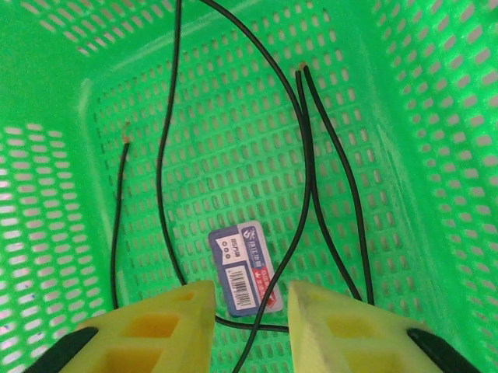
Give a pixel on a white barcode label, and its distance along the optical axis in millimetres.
<241, 268>, 183 millimetres

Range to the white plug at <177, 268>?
white plug not visible

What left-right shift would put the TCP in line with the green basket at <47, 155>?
left by 131 millimetres

